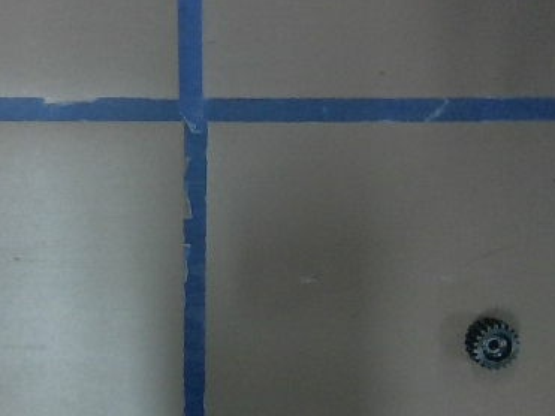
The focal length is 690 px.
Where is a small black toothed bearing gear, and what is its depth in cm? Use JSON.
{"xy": [491, 340], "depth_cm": 31.0}
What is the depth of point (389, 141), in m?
0.30
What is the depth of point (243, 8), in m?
0.29
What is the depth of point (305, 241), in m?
0.31
